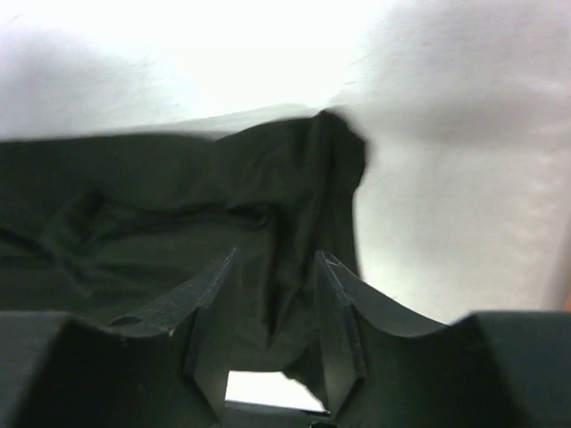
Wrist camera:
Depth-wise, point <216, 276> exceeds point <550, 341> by 3.0in.
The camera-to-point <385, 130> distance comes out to 8.2in.
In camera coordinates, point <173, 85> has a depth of 8.7in.
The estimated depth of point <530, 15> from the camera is 6.7in.
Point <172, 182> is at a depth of 9.6in.
